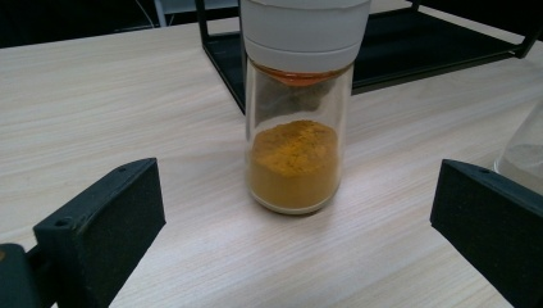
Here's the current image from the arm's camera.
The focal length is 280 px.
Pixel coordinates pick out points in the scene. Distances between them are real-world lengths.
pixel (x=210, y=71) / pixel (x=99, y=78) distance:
11.8 centimeters
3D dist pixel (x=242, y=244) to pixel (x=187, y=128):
11.5 centimeters
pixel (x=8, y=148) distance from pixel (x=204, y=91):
15.9 centimeters
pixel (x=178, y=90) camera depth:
27.7 centimeters
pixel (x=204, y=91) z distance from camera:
27.5 centimeters
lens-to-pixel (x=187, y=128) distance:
22.7 centimeters
